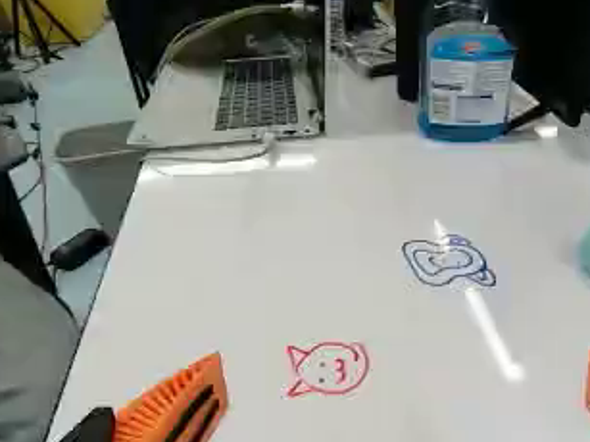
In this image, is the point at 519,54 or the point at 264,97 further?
the point at 264,97

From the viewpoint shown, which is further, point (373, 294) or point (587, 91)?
point (587, 91)

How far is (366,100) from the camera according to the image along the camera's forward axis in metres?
0.675

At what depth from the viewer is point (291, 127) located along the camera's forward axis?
59.2 cm

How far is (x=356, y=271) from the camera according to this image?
1.204 feet

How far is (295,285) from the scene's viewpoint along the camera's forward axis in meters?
0.364

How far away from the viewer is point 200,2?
143.0 centimetres

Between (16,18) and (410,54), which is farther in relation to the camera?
(16,18)

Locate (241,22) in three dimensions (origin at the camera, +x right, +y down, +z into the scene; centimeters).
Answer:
(-7.5, -30.4, 77.7)

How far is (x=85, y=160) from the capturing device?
5.034ft

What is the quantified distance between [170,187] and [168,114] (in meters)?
0.169

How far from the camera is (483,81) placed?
497 millimetres

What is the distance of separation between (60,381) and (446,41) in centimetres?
58.8

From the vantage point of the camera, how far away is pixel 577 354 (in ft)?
0.869

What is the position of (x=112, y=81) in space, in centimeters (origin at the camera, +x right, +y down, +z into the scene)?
(-107.1, -83.7, 323.5)

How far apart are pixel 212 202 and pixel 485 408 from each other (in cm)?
32.4

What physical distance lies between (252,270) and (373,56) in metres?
0.531
